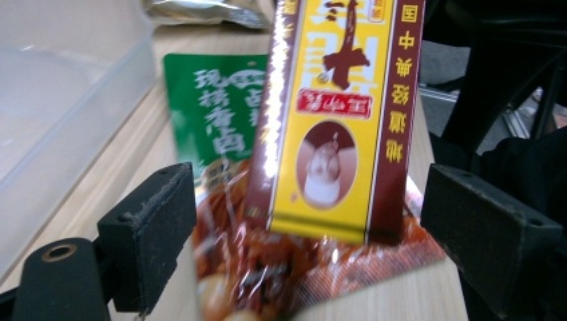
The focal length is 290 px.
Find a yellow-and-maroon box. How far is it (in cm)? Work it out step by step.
Location: (329, 165)
Opposite edges: (262, 108), (411, 123)
Apparent size = sqrt((411 - 262)**2 + (123 - 108)**2) = 150 px
True size ~ 6.2 cm
Depth = focal length * true size / apparent size = 290 * 6.2 / 150 = 12.0 cm
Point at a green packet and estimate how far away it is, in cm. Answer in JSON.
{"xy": [213, 83], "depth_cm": 25.4}
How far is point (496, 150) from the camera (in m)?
0.325
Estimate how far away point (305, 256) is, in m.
0.170
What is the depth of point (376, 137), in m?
0.117
